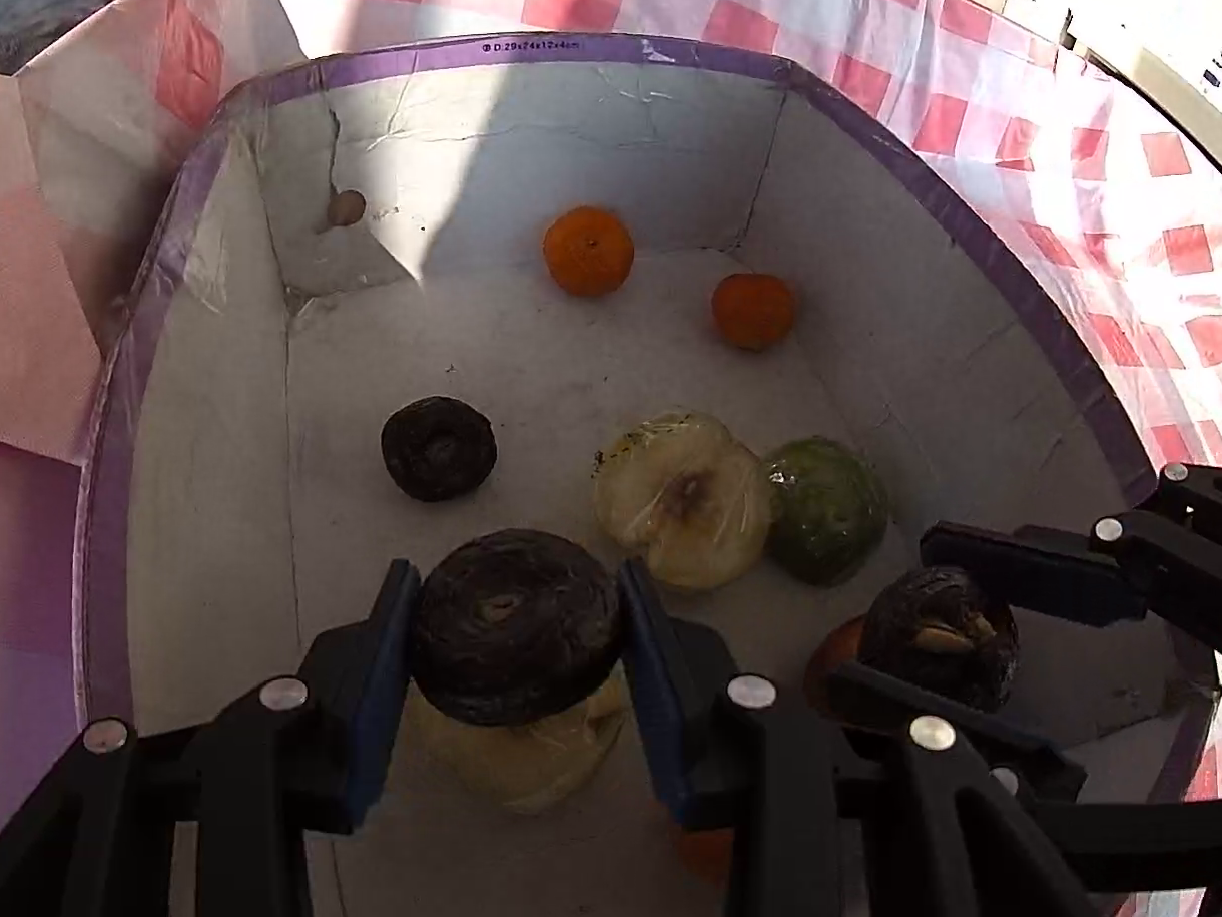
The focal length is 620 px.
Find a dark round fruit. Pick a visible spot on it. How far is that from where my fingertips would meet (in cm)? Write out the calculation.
Where the fingertips would meet: pixel (518, 587), depth ≈ 13.1 cm
Dark round fruit: pixel (514, 632), depth ≈ 9.9 cm
Forward = object depth - fingertip depth = 9.9 - 13.1 = -3.2 cm
Right of the fingertips ≈ -0.1 cm
Down from the fingertips ≈ -0.1 cm
Straight-line distance = √(forward² + right² + down²) = √((-3.2)² + (-0.1)² + (-0.1)²) = 3.2 cm
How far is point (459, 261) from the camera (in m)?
0.29
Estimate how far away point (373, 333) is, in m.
0.27
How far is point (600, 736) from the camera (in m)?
0.15
